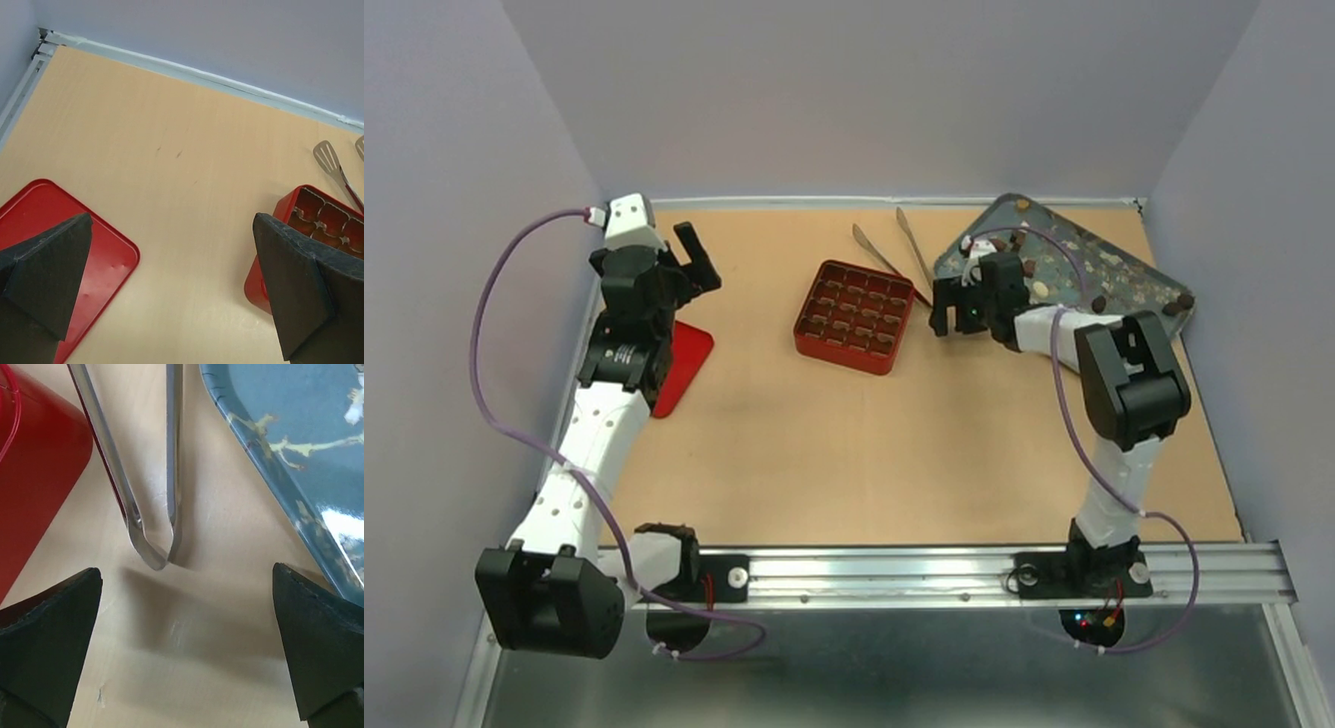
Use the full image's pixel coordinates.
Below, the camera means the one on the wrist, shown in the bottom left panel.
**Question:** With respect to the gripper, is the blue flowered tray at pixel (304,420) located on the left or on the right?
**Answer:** right

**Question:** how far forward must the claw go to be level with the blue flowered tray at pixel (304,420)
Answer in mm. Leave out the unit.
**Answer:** 47

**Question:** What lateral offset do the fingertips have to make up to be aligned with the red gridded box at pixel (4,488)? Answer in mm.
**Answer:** left: 69

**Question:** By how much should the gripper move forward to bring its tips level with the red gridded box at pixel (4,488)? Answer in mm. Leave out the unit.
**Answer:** 12

